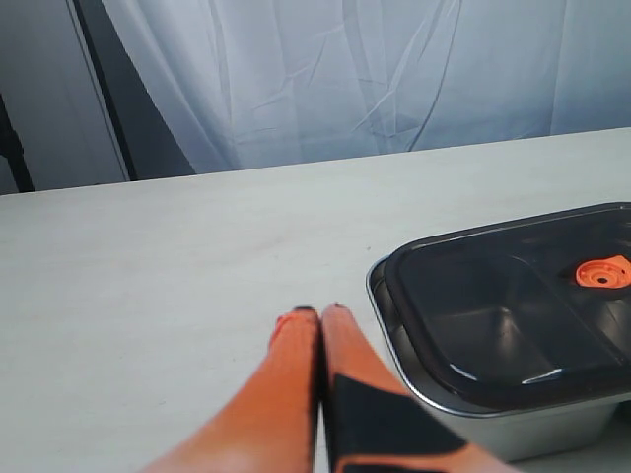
Question: I need to know: is pixel column 219, row 210 over 40 in from the camera?
(A) No (B) Yes
Answer: A

Question: Could you check which is nearer to the camera, pixel column 245, row 431 or pixel column 342, row 61?
(A) pixel column 342, row 61 (B) pixel column 245, row 431
Answer: B

Question: Give the depth of pixel column 46, row 254 relative to the camera.
(A) 14.3 in (B) 21.0 in
Answer: B

